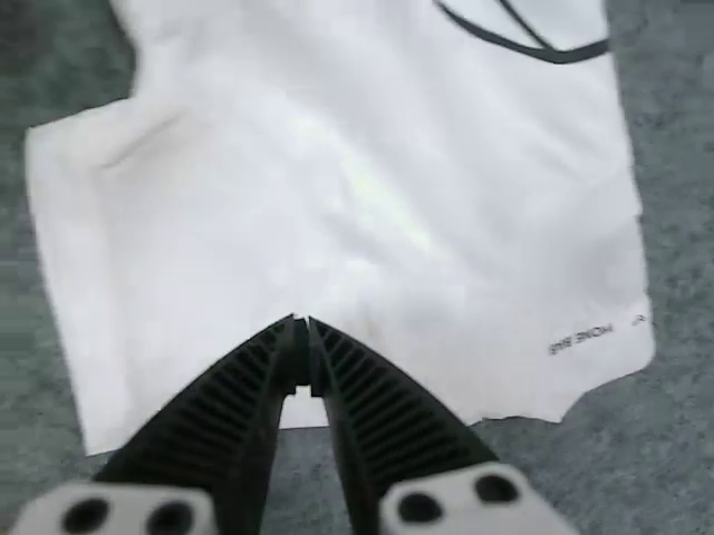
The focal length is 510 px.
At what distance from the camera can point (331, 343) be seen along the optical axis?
12.3 cm

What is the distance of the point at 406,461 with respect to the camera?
8.5cm

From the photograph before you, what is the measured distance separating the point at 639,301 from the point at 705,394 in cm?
6.9

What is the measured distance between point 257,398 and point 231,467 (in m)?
0.02

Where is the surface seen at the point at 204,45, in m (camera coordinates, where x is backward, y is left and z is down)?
(-0.150, 0.043, -0.064)

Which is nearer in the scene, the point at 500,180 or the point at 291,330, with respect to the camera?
the point at 291,330

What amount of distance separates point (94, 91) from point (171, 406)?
104mm

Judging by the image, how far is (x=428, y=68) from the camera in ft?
0.55

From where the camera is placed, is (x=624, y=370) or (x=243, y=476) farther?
(x=624, y=370)

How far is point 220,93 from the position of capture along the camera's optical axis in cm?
15.5

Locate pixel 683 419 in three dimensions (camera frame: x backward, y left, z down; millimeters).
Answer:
(-236, -156, 74)

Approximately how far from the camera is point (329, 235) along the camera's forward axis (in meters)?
0.17

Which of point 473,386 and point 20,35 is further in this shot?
point 473,386

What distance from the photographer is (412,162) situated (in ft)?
0.57

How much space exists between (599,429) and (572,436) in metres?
0.01

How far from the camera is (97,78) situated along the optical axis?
151mm

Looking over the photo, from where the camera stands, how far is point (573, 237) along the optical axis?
0.20 m

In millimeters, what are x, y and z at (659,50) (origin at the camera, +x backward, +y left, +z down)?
(-179, -109, -74)

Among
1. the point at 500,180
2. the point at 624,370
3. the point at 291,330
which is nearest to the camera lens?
the point at 291,330

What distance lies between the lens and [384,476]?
0.08 m

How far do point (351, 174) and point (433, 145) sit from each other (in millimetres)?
30

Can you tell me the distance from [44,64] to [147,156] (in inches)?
1.48

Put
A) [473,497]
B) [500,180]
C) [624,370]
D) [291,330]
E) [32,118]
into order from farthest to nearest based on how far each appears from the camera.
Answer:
[624,370] > [500,180] > [32,118] > [291,330] > [473,497]
